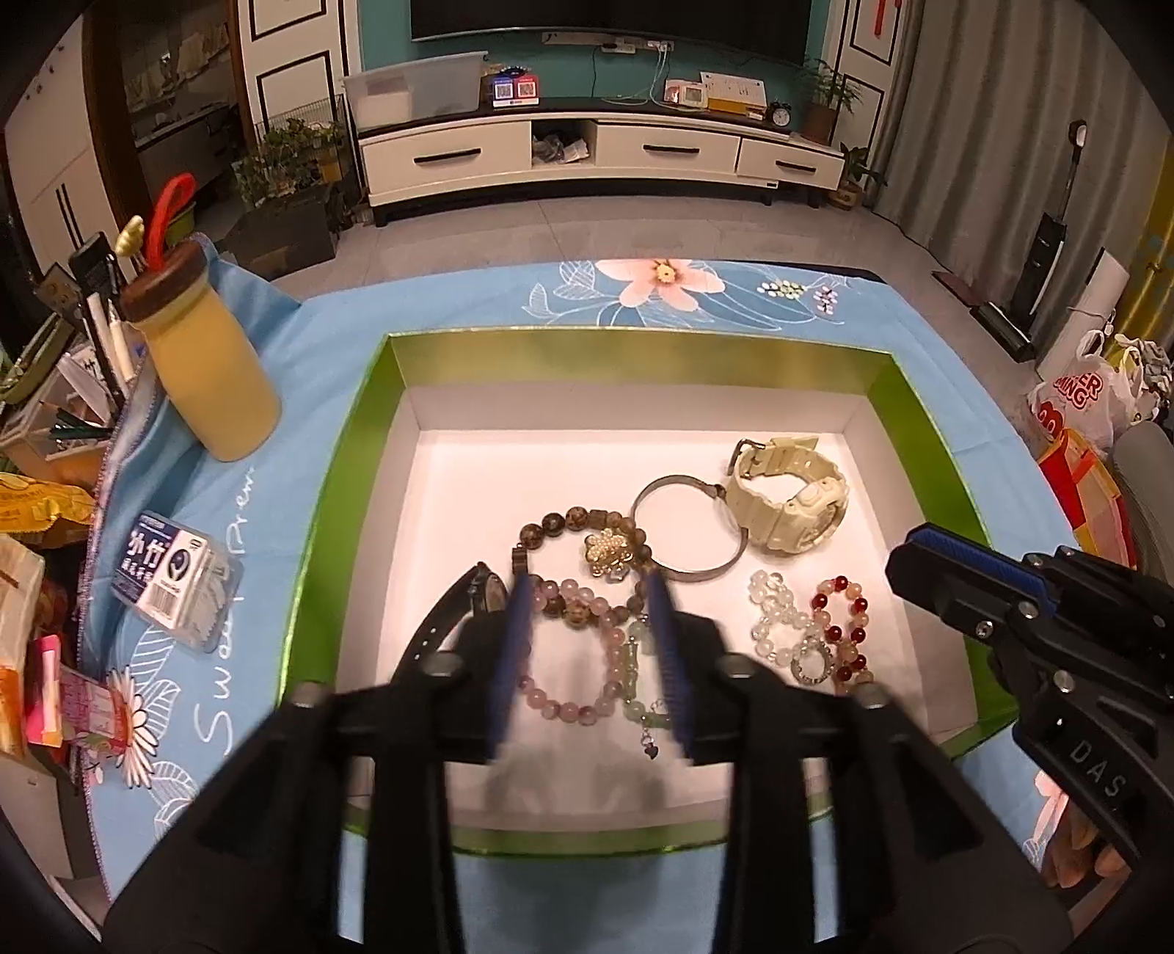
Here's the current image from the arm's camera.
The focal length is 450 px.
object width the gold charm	2.2 cm
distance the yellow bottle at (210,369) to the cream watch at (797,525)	33.1 cm
